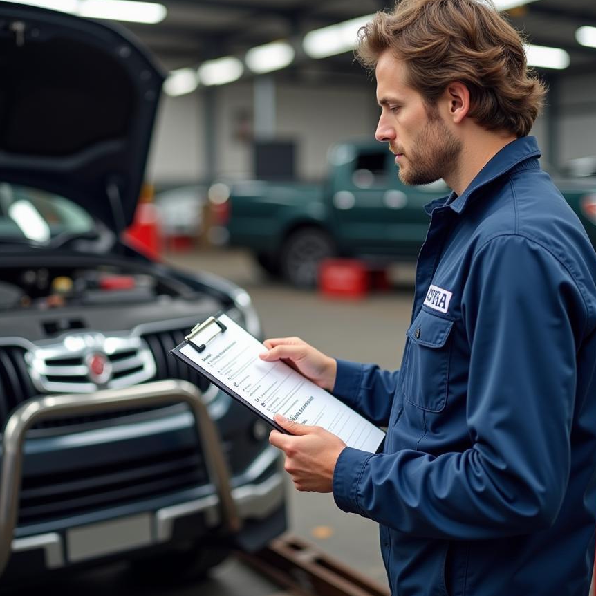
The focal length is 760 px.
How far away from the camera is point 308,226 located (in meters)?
10.5

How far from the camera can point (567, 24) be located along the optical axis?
3.85 metres

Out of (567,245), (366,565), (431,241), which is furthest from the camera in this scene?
(366,565)

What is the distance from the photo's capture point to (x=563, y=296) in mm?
1115

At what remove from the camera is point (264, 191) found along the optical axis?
1070 cm

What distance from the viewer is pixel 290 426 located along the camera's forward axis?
4.45 ft

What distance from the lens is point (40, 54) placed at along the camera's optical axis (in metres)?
2.92

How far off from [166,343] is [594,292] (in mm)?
1655

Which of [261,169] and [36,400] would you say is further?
[261,169]

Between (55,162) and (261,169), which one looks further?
(261,169)

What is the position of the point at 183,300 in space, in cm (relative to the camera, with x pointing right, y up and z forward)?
(-44, -1, 291)

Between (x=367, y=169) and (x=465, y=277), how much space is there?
865cm

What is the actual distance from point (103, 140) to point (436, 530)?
2.68 meters

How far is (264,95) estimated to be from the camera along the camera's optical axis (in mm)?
18032

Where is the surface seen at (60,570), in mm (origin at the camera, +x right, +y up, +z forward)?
(-662, -760, 2124)

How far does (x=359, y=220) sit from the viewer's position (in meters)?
9.74

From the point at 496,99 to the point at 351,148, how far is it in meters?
8.68

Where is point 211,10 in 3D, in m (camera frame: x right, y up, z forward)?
(-1.63, 5.41, 14.22)

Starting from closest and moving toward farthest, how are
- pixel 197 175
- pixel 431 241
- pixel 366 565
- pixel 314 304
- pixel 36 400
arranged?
1. pixel 431 241
2. pixel 36 400
3. pixel 366 565
4. pixel 314 304
5. pixel 197 175

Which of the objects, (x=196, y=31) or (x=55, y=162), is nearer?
(x=55, y=162)

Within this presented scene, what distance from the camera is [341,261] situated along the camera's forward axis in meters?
10.2

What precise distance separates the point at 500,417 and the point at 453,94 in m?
0.54

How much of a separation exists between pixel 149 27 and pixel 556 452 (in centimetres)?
1602
